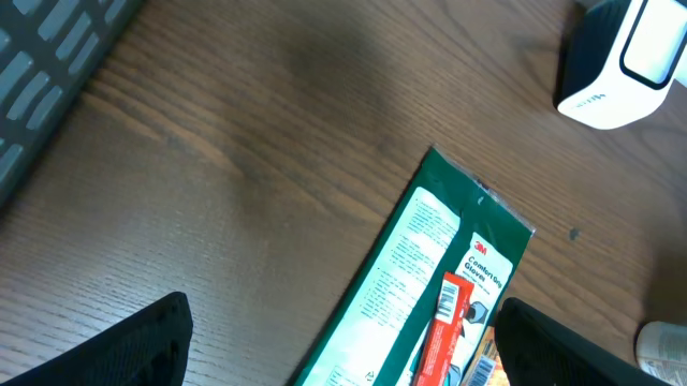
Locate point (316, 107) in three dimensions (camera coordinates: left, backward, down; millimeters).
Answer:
(25, -292, -72)

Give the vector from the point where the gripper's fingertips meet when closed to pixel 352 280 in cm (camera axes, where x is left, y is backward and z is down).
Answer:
(-0.6, -19.4, 3.8)

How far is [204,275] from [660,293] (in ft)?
1.718

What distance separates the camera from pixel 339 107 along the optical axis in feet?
0.983

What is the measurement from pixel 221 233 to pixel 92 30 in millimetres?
145

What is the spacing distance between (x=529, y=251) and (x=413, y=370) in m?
0.177

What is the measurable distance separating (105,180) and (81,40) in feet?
0.307

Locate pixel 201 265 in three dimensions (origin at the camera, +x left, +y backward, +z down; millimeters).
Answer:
(105, -251, 52)

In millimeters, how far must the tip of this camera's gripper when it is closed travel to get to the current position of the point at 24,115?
187

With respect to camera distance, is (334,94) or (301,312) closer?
(301,312)

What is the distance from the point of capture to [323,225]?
0.936ft

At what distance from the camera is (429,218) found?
30.5cm

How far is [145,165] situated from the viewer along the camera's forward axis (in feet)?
0.802

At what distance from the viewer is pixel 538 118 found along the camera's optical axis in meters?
0.379

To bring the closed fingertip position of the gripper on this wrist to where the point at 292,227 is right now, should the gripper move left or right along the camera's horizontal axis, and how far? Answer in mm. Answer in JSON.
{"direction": "left", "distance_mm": 41}

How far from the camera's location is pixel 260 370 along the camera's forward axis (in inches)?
10.16

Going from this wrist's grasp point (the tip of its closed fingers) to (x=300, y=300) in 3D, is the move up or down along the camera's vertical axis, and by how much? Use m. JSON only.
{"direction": "down", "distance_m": 0.050}

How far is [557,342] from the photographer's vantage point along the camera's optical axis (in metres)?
0.070

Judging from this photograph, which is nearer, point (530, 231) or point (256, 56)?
point (256, 56)

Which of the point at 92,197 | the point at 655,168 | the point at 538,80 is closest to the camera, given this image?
the point at 92,197

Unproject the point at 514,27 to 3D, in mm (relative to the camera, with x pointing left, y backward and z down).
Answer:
(-185, -380, -184)

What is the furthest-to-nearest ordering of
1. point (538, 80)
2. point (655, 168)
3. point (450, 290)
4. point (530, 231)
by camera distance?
1. point (655, 168)
2. point (538, 80)
3. point (530, 231)
4. point (450, 290)

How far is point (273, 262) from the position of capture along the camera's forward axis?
0.269 m

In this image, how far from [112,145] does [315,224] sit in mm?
155

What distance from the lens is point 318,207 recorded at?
0.935ft

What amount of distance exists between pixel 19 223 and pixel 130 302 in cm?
8.3

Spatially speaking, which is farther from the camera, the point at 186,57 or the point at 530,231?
the point at 530,231
